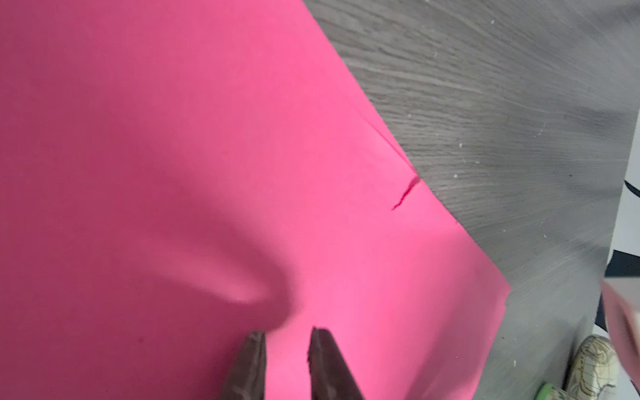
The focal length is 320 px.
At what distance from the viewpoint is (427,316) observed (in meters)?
0.166

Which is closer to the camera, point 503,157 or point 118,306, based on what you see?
point 118,306

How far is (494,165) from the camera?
188mm

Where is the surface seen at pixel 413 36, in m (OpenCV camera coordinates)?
(0.034, -0.057, 0.119)

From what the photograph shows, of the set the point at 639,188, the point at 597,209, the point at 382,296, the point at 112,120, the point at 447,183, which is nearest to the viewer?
the point at 112,120

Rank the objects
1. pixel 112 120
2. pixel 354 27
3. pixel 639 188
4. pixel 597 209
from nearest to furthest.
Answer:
1. pixel 112 120
2. pixel 354 27
3. pixel 597 209
4. pixel 639 188

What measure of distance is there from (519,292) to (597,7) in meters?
0.213

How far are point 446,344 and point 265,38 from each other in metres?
0.174

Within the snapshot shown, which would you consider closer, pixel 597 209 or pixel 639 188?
pixel 597 209

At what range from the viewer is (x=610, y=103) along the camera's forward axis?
0.343m

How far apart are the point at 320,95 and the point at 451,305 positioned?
137 mm

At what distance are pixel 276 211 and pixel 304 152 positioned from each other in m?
0.018

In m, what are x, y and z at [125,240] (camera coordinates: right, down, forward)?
(-0.044, 0.008, 0.066)

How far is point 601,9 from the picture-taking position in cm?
26.7

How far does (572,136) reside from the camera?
27.6cm

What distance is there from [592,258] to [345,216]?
1.437 feet

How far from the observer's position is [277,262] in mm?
97

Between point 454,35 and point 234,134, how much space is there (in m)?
0.110

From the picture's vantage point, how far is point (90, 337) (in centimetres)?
6.6

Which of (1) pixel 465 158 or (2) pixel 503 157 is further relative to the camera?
(2) pixel 503 157

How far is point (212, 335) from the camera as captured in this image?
0.285 feet

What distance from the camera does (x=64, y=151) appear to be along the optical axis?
0.181ft

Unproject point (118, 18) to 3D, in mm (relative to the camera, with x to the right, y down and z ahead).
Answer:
(-40, -34, 56)
